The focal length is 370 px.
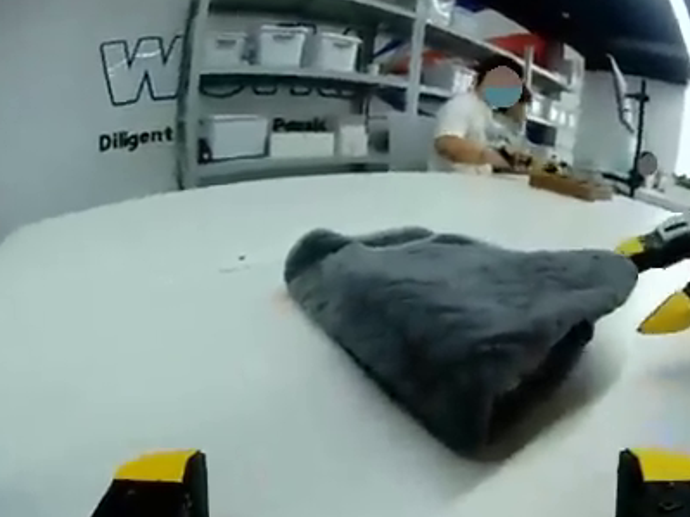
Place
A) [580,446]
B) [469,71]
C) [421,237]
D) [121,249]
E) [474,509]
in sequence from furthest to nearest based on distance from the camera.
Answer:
[469,71]
[121,249]
[421,237]
[580,446]
[474,509]

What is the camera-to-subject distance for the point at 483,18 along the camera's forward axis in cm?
338.5

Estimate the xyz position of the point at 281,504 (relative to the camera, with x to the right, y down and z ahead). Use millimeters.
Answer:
(-32, 102, 129)

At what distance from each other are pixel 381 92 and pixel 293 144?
1.096 metres

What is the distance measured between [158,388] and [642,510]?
240mm

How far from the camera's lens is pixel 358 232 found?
51.2 centimetres

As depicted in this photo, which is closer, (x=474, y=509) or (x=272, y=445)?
(x=474, y=509)

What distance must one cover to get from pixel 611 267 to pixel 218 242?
17.36 inches

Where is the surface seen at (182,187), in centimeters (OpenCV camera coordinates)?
(-115.2, -50.9, 237.7)

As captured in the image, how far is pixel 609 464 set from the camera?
0.422ft

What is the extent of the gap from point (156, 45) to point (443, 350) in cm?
269.7

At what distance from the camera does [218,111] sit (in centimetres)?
236.1

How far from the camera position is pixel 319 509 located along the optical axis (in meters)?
0.127

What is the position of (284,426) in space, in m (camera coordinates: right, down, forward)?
(-0.034, 0.085, 0.175)

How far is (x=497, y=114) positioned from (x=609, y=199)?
2.381 feet

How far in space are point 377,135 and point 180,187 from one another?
5.172 feet

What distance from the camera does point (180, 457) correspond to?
0.094 m

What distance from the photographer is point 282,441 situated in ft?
0.540

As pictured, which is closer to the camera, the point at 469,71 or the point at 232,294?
the point at 232,294

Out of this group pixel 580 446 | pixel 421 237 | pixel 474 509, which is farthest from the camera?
pixel 421 237

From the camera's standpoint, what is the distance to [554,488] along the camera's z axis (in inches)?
4.88

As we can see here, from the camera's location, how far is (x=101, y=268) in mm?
386

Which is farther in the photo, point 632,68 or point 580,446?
point 632,68
